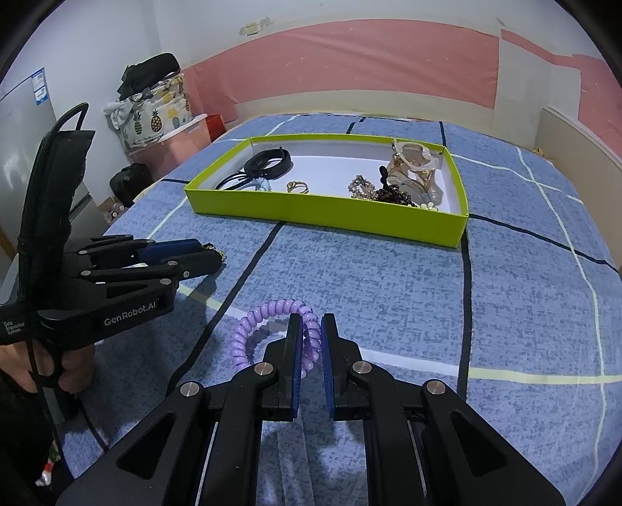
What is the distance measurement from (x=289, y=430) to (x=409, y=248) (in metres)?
0.154

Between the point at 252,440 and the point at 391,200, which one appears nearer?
the point at 252,440

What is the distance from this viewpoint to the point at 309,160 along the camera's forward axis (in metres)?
0.298

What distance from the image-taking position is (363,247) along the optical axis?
0.606 feet

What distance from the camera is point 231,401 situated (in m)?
0.061

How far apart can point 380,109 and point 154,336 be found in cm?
149.0

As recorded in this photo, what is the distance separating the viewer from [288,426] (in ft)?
0.342

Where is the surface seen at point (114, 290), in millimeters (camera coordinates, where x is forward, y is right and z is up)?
(91, -99, -15)

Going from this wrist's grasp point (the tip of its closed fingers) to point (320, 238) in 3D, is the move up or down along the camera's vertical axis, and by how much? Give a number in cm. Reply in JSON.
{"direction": "up", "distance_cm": 5.5}

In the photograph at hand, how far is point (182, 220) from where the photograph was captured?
24.8 cm

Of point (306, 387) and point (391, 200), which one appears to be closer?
point (306, 387)

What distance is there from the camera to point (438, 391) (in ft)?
0.202

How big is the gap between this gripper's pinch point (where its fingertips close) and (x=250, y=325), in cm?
3.7

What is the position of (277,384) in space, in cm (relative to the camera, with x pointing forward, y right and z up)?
(7.4, -1.1, -4.2)

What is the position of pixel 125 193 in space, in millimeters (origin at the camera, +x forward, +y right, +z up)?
(1126, -1156, 425)

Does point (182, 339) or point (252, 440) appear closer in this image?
point (252, 440)

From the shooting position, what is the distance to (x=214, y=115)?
56.75 inches

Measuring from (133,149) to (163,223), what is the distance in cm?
145.1

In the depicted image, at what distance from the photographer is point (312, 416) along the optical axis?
10.7 cm

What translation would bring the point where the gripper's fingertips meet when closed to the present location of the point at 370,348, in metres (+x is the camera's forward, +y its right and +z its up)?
(0.001, 0.034, -0.014)

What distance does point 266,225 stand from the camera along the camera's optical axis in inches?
8.50

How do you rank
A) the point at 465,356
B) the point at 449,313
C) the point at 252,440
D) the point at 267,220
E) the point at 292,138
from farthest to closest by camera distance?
the point at 292,138
the point at 267,220
the point at 449,313
the point at 465,356
the point at 252,440

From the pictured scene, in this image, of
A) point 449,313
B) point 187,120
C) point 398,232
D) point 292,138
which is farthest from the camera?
point 187,120

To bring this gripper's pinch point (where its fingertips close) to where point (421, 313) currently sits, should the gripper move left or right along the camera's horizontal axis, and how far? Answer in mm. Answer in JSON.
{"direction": "right", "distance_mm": 71}

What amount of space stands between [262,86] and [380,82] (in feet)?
2.601

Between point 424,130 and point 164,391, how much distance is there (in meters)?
0.481

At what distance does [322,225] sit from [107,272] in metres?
0.169
